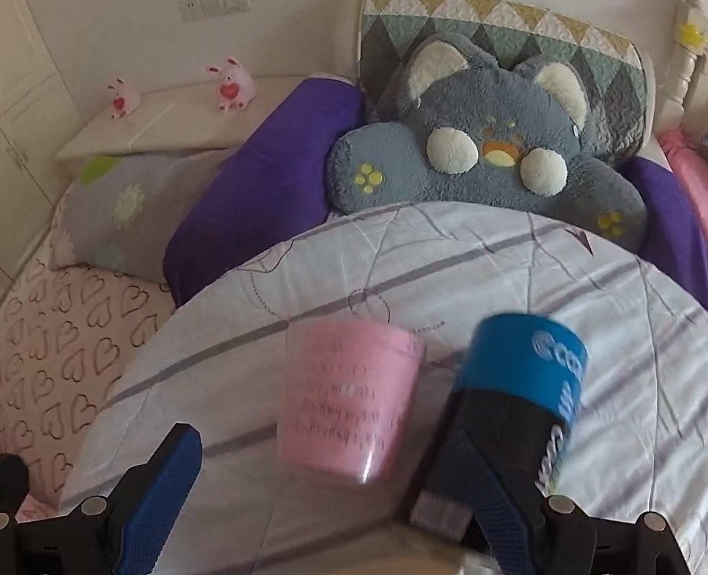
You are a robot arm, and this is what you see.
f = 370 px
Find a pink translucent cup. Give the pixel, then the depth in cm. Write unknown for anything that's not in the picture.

x=347, y=402, 14.7 cm

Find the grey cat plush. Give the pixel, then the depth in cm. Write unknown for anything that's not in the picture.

x=483, y=160, 64.8 cm

